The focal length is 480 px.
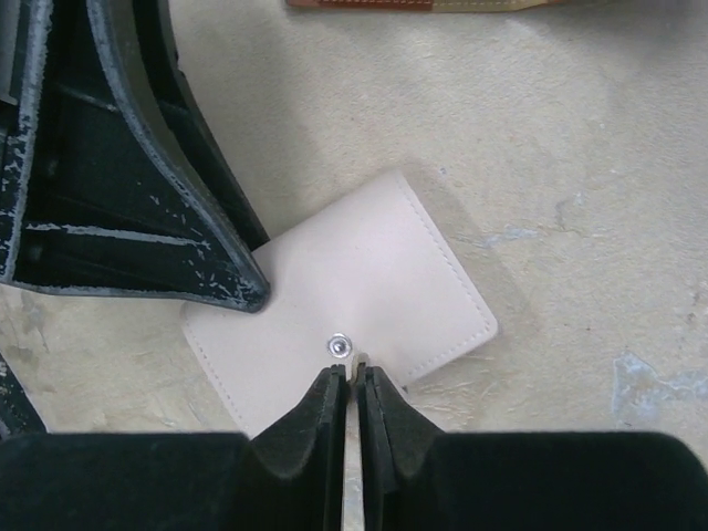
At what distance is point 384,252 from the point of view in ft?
0.581

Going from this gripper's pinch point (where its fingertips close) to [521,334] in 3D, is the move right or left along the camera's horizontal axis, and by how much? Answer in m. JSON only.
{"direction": "right", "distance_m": 0.069}

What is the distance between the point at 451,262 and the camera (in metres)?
0.174

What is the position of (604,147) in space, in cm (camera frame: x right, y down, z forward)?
(9.6, -4.5, 18.1)

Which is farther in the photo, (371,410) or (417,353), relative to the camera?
(417,353)

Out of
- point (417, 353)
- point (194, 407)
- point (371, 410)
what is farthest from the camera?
point (194, 407)

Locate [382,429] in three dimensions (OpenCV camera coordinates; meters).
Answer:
(0.005, 0.030, 0.089)

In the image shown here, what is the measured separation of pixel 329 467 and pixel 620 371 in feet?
0.496

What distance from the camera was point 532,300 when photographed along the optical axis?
0.630 ft

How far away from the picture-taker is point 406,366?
0.573ft

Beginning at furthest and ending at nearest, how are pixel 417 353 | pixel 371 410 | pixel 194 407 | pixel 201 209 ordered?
pixel 194 407, pixel 417 353, pixel 201 209, pixel 371 410

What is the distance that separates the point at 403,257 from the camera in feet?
0.576

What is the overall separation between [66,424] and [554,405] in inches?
8.96

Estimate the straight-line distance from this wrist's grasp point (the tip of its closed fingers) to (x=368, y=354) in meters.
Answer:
0.032

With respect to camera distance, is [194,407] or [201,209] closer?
[201,209]

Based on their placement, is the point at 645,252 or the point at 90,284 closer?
the point at 90,284

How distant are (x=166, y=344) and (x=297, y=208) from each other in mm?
88

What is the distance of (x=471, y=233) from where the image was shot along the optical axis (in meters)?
0.193

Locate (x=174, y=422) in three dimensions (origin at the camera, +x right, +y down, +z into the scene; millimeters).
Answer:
(-84, 73, 224)

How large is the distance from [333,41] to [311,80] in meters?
0.017

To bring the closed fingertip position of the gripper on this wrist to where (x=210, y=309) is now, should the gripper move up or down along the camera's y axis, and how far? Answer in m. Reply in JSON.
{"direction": "up", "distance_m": 0.021}

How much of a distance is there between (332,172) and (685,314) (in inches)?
5.91

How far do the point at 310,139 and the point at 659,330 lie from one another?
0.521ft

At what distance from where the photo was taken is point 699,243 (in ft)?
0.591

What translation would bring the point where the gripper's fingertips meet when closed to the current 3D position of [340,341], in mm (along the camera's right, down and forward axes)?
(-4, -10, 32)

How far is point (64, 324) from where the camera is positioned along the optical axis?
22.7 cm

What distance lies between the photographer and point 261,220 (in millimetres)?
205
